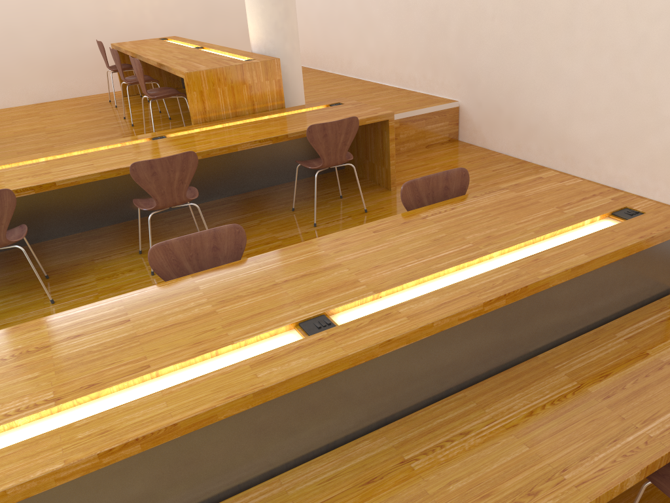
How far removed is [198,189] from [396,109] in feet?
6.57

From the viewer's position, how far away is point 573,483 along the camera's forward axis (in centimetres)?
156

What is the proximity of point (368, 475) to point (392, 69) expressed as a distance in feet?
17.6

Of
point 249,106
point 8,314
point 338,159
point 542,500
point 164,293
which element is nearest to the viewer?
point 542,500

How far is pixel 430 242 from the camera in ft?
7.35

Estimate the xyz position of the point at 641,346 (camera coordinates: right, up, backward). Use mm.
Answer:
(1093, -337, -2068)

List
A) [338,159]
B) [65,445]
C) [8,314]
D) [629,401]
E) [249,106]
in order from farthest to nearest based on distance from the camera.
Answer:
[249,106], [338,159], [8,314], [629,401], [65,445]

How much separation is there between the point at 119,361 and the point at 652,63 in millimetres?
3693

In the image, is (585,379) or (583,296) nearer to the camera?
(585,379)

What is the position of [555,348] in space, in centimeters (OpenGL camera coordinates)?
(80, -35, -209)

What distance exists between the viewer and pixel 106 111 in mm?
6247

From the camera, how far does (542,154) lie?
475cm

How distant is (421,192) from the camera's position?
266 cm

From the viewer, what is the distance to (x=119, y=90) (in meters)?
7.41

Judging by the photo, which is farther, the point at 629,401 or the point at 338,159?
the point at 338,159

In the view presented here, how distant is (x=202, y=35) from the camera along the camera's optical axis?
7659 millimetres

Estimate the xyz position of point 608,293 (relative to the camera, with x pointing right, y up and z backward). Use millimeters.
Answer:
(1023, -155, -2168)

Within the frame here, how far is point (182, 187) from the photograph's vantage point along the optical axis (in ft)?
11.2

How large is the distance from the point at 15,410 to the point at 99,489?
33cm

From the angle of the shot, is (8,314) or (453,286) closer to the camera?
(453,286)

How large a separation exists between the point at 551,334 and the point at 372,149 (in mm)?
2768

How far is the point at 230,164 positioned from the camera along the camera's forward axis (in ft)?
14.9

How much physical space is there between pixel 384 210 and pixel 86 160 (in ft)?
6.59
